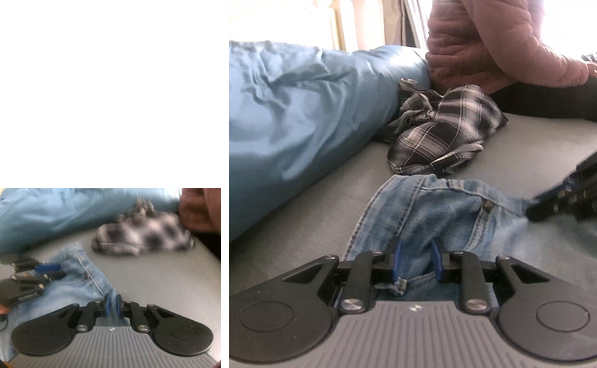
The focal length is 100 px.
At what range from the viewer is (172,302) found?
6.00 inches

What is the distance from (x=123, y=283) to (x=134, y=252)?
6.4 centimetres

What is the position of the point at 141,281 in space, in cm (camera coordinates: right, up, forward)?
(5.4, 0.0, 18.9)

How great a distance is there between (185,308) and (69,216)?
1.149ft

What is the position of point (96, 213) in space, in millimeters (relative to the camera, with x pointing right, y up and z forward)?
(-48, 193, 243)

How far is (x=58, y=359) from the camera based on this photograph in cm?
3.5

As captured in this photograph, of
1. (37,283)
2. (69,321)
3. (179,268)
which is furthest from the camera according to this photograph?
(179,268)

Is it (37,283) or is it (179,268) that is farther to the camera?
(179,268)

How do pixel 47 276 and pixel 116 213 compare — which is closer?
pixel 47 276

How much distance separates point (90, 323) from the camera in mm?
65

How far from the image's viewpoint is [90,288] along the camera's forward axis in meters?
0.150

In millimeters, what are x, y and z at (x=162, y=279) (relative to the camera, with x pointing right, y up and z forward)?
(98, 5, 187)

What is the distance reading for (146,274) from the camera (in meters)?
0.200

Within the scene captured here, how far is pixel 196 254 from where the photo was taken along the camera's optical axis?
225mm

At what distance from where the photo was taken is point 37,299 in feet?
0.452

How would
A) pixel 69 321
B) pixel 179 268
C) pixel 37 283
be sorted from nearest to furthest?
pixel 69 321 < pixel 37 283 < pixel 179 268

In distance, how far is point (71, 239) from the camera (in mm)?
248

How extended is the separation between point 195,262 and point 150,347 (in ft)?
0.887

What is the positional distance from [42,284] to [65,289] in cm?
4.0

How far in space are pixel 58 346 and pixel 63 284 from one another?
0.133 m

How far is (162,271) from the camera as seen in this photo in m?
0.199

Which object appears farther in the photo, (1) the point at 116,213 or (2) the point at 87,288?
(1) the point at 116,213

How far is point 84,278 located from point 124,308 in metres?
0.090
